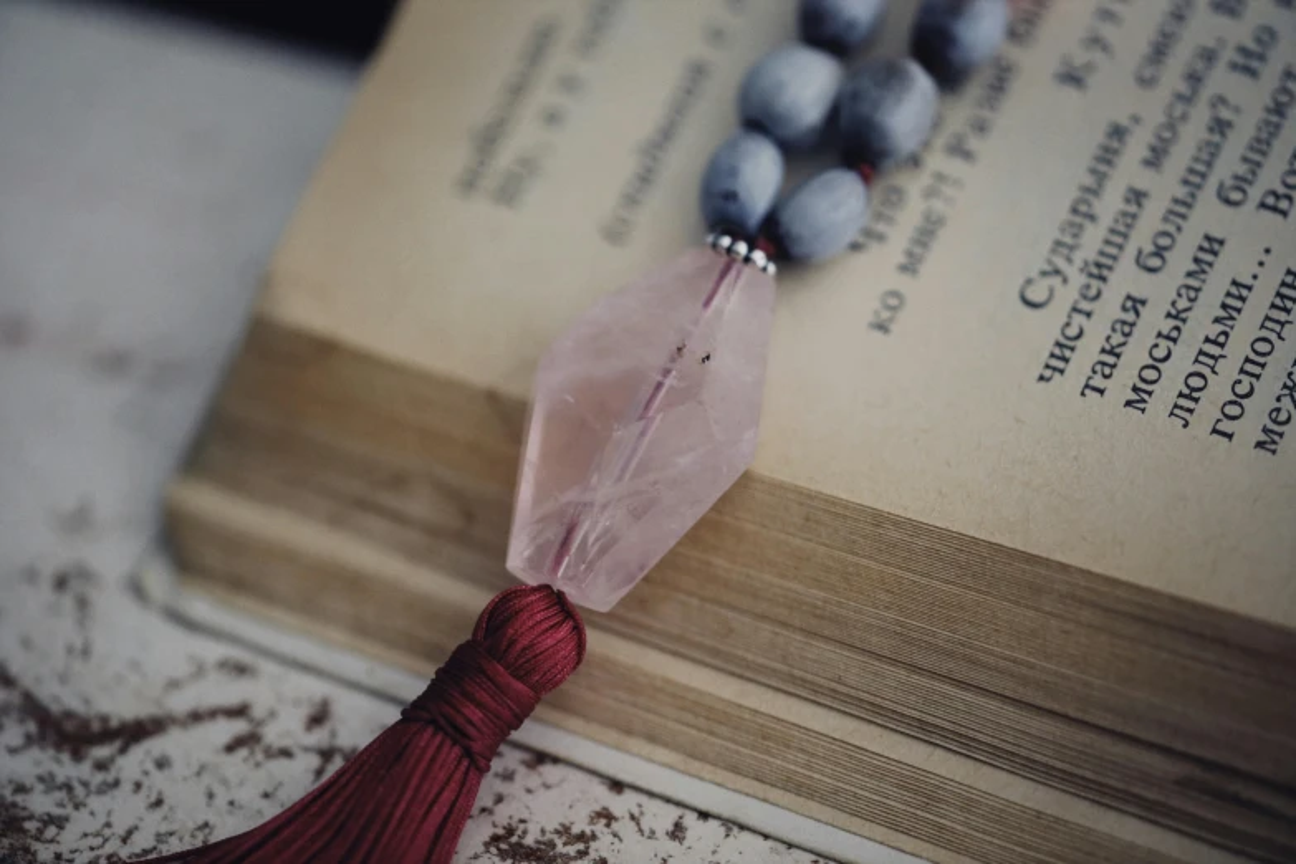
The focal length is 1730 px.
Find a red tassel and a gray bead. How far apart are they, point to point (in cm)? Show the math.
Red tassel: pixel (426, 748), depth ≈ 14.4 cm
Gray bead: pixel (886, 113), depth ≈ 16.0 cm
Difference across the image ≈ 6.9 cm
Depth difference = 16.0 - 14.4 = 1.6 cm
Distance = √(difference across the image² + depth difference²) = √(6.9² + 1.6²) = 7.1 cm
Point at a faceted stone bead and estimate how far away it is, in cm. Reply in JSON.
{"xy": [641, 424], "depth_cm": 15.0}
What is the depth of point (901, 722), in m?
0.152
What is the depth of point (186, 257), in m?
0.196
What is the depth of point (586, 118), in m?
0.174
